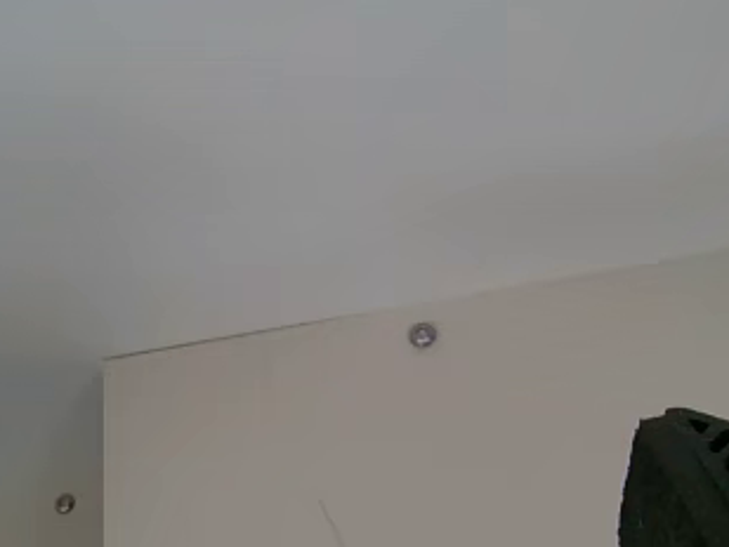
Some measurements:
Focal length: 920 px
The range from the camera to point x=534, y=512 is 16.4 inches.
Point x=260, y=8 lies at roughly 12.1 inches from the camera.
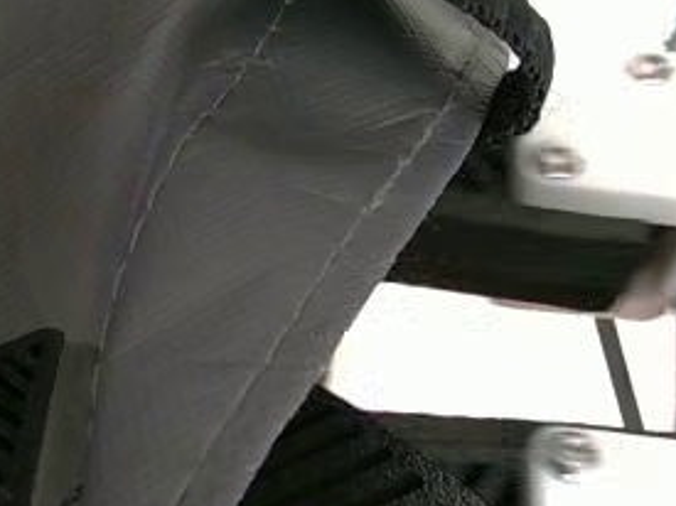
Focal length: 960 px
The range from the camera to point x=401, y=330 is 17.3 inches.
Point x=524, y=381 lies at roughly 19.2 inches from the camera.
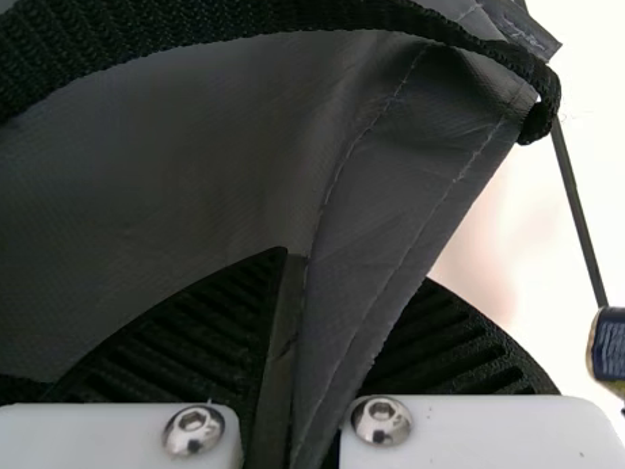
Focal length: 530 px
The range from the camera to point x=479, y=235 is 16.8 inches.
Point x=552, y=307 lies at roughly 18.0 inches from the camera.
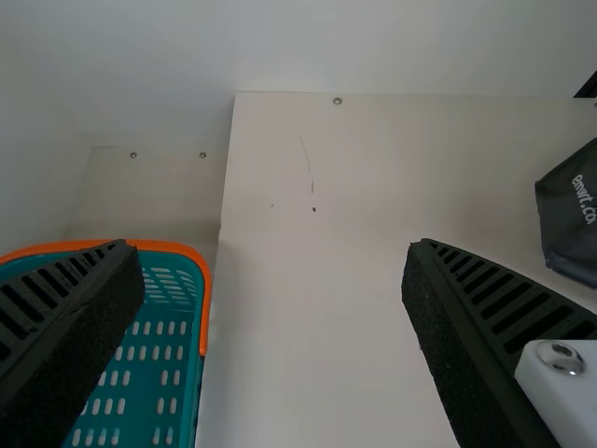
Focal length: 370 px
The range from the camera to point x=256, y=197 is 20.2 inches.
Point x=510, y=297 lies at roughly 3.3 inches from the camera.
